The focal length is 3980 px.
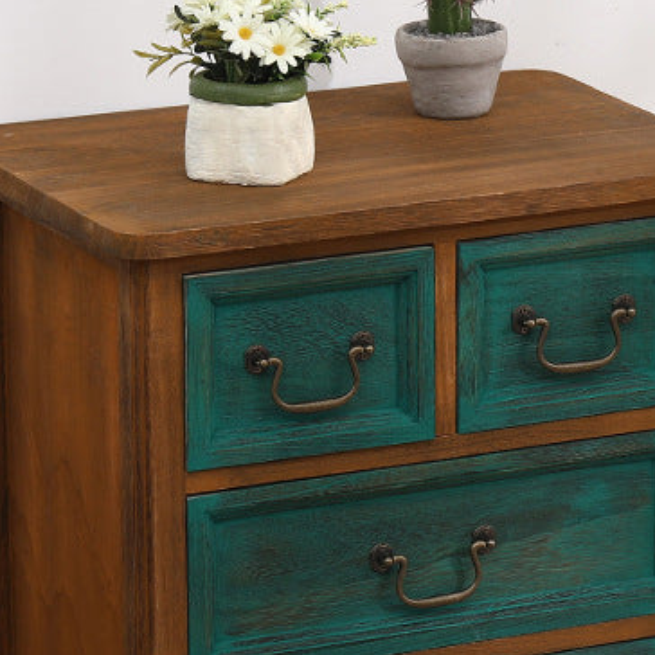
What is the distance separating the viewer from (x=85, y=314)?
3707mm

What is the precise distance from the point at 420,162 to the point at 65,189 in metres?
0.34

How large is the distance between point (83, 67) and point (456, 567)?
2.28ft

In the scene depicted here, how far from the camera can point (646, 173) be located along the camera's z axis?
3685mm

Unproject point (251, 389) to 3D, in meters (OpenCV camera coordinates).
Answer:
(-0.07, 0.06, 3.54)

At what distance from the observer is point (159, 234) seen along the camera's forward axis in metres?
3.37

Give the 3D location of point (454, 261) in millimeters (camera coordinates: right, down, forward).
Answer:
(116, -60, 3624)

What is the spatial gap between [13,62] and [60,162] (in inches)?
11.0

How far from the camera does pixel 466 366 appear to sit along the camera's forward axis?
3.67 meters

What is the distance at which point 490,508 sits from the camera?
3.77 m

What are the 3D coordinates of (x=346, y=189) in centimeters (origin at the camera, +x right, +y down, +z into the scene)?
(2, -12, 358)

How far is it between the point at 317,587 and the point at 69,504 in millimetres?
307

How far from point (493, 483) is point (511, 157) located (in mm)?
309

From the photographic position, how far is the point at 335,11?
13.1ft

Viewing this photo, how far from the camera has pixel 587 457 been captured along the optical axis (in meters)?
3.81

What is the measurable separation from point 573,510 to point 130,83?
68 cm

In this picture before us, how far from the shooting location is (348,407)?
3.62 metres

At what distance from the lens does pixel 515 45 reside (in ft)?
14.4
